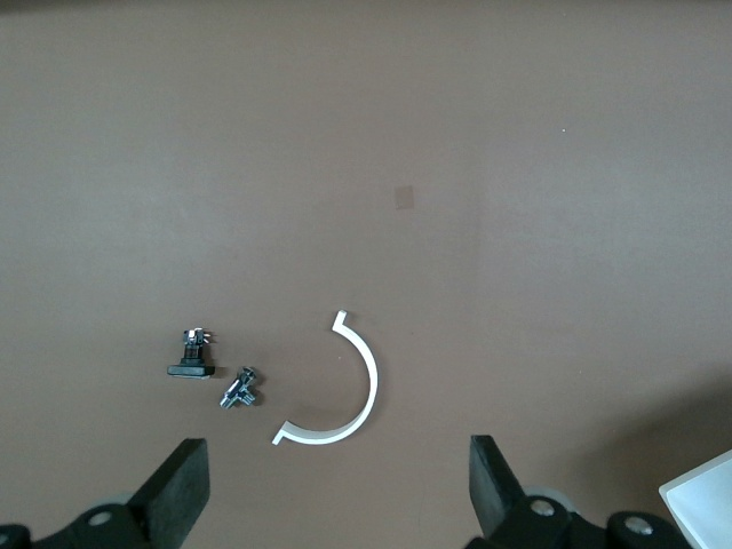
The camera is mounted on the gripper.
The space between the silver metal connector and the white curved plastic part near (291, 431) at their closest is 4.7 cm.
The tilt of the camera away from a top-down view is 6 deg.
